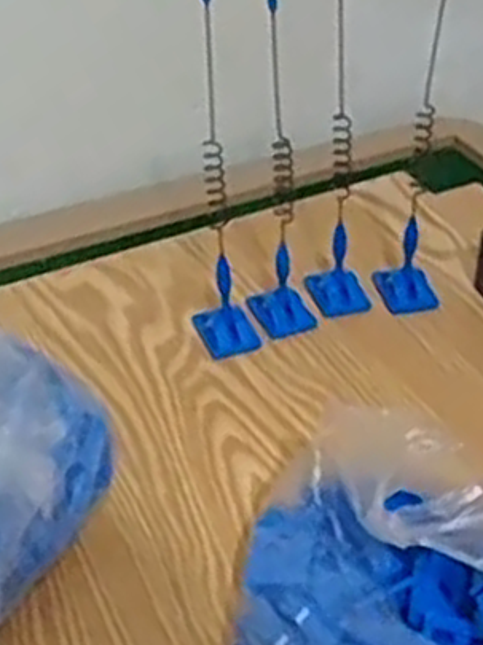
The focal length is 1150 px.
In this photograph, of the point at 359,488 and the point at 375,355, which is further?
the point at 375,355

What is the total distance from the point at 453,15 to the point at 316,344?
96.6cm

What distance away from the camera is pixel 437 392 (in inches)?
27.93

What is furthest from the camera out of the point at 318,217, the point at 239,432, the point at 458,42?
the point at 458,42

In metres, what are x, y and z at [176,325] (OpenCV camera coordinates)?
(-0.043, 0.002, 0.760)

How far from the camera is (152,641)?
571 millimetres

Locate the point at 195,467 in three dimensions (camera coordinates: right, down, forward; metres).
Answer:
(-0.027, 0.084, 0.662)

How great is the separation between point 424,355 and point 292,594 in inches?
9.53

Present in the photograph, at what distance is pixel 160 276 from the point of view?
805mm

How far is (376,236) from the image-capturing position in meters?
0.844

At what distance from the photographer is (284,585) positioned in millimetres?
548

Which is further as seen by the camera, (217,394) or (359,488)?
(217,394)

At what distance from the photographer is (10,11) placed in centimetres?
122.8

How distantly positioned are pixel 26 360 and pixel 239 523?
0.146 meters

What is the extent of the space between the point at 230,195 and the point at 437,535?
289 mm

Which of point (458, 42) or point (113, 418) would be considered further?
point (458, 42)

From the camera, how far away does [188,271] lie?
813 millimetres

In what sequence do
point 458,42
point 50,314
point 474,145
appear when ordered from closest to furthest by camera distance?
point 50,314 → point 474,145 → point 458,42

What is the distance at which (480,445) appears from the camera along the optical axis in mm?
679

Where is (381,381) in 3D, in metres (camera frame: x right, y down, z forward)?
(0.088, 0.037, 0.720)

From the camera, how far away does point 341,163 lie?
0.722m

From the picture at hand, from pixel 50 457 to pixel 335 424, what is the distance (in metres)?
0.148

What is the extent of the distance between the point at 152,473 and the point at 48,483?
9.3cm
